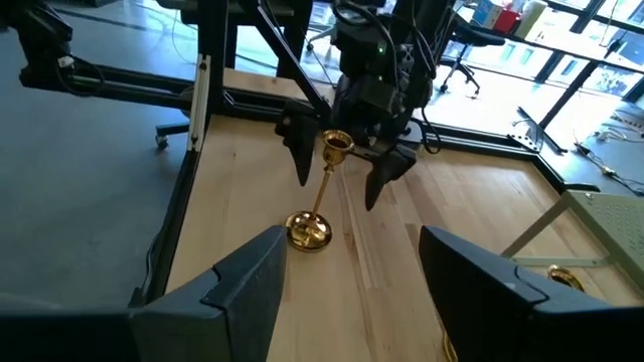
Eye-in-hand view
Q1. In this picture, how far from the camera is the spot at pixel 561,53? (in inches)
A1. Around 90.1 in.

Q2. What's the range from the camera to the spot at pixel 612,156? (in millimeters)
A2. Estimated at 3062 mm.

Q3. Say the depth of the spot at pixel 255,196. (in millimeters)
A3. Around 470 mm.

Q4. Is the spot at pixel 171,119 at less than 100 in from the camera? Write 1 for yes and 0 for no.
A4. 1

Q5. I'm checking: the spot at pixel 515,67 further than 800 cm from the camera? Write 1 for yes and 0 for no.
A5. 0

